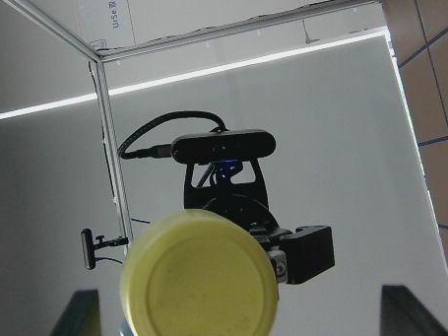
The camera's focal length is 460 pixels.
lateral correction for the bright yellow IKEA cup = Left.
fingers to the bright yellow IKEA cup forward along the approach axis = 40 millimetres.
